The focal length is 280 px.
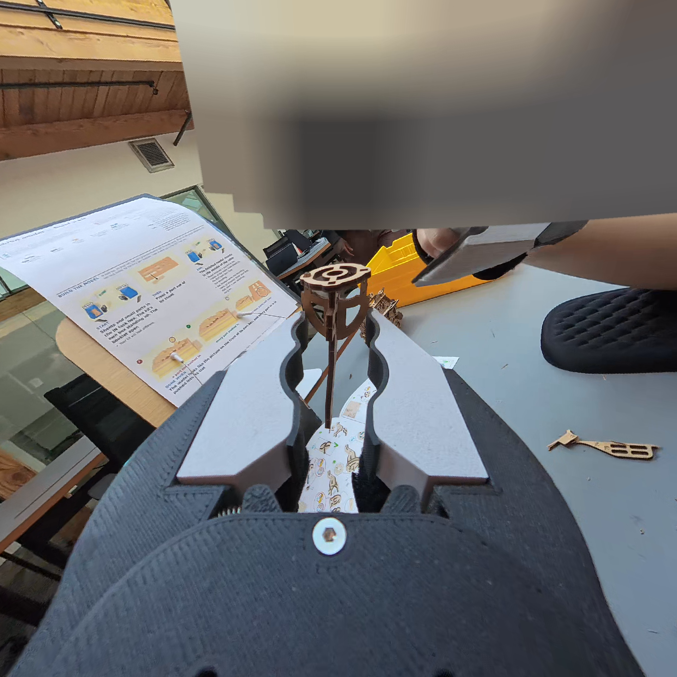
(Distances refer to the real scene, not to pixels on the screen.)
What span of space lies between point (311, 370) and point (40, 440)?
13.074 feet

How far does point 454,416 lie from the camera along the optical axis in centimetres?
7.7

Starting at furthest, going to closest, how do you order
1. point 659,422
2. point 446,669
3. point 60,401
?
point 60,401, point 659,422, point 446,669

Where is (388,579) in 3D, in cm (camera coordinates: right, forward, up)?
(0.8, 4.5, -3.8)

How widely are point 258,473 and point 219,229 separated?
603 millimetres

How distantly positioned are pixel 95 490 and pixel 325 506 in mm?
1263

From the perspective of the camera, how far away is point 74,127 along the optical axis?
11.255 feet

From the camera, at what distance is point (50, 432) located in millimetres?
3043

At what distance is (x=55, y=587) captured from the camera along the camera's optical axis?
6.445 ft

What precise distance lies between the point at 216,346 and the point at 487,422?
464mm

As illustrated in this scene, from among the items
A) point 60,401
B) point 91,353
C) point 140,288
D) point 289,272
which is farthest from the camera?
point 289,272

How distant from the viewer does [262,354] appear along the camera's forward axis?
0.10 meters

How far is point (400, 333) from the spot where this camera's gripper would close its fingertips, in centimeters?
4.8

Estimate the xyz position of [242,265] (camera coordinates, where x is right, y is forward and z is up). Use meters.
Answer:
(-0.189, 0.561, 0.144)

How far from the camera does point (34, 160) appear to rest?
3141mm

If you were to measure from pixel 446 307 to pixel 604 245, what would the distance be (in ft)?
0.96

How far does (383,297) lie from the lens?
56.5 cm

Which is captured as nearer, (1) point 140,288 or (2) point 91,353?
(2) point 91,353

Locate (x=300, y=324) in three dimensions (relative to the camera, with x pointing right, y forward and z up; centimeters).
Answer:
(-1.6, 12.0, 0.6)

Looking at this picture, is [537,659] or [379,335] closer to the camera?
[537,659]

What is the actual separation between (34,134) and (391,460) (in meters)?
5.14

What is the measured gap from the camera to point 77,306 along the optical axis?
1.307 feet

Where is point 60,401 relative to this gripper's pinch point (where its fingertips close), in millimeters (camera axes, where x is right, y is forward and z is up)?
(-857, 724, -207)

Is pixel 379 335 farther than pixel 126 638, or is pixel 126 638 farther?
pixel 379 335

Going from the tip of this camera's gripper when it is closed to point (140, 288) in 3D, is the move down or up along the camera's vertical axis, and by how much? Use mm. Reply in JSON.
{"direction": "up", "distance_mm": 65}

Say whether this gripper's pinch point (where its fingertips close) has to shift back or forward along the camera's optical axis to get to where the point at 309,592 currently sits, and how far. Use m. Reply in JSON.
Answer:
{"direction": "back", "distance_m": 0.109}

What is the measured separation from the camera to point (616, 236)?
10.03 inches
